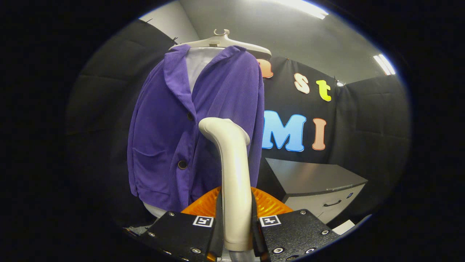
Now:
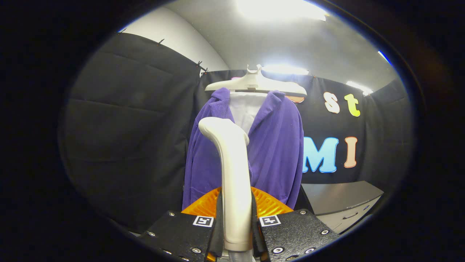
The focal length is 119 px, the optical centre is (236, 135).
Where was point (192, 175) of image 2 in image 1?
[135, 132]
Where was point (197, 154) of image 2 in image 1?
[142, 106]
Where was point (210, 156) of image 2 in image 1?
[153, 105]
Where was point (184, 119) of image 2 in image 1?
hidden
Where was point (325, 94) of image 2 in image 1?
[296, 74]
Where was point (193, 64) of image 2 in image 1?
[168, 40]
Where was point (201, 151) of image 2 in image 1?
[146, 101]
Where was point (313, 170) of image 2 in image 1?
[278, 147]
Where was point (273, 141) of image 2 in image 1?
[224, 86]
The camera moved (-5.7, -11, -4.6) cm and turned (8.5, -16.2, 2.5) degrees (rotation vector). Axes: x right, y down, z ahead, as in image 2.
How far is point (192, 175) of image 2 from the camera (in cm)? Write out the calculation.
In image 1: (135, 132)
Lens distortion: too large to triangulate
Estimated depth ~ 35.4 cm
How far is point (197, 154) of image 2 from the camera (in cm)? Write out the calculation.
In image 1: (142, 106)
Lens distortion: too large to triangulate
Estimated depth ~ 35.7 cm
